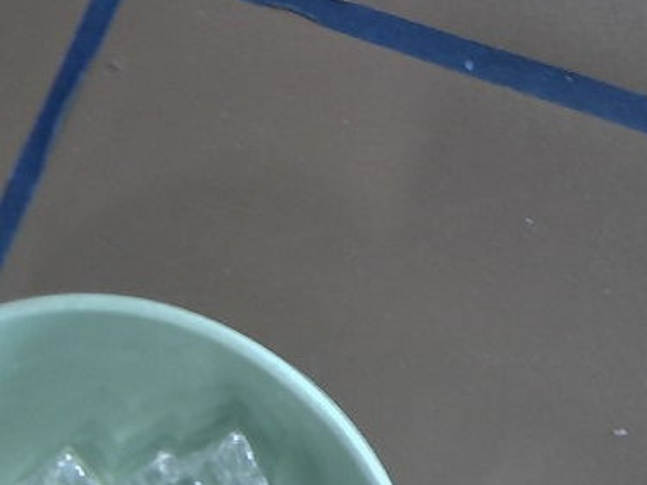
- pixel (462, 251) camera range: 21.8 cm
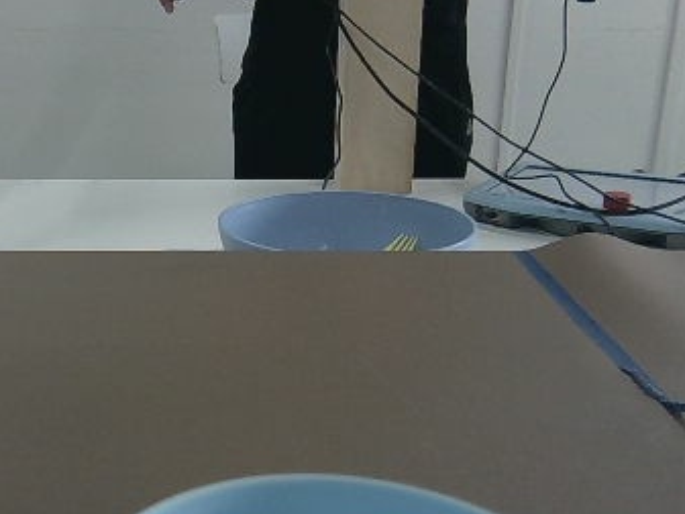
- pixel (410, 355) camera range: 47.2 cm
